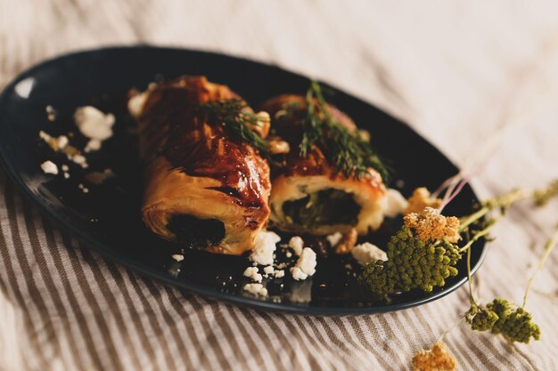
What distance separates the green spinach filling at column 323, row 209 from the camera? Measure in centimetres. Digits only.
38.7
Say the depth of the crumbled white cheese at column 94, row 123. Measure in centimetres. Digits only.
39.2
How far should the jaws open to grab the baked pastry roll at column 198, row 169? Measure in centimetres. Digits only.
6.0
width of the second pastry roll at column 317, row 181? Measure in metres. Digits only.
0.055
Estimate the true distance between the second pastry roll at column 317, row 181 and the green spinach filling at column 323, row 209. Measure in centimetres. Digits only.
1.6
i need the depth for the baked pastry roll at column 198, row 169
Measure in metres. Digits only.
0.349
